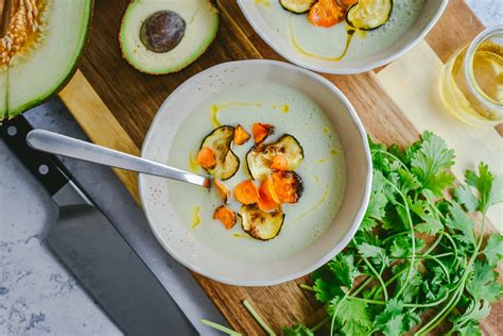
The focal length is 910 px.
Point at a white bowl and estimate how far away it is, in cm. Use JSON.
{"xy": [226, 263], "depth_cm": 67.5}
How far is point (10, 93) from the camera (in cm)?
64.4
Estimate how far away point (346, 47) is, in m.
0.710
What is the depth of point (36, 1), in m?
0.650
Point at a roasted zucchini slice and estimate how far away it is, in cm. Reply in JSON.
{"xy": [270, 152], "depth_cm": 66.4}
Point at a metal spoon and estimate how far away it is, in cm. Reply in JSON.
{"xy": [107, 157], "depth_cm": 62.9}
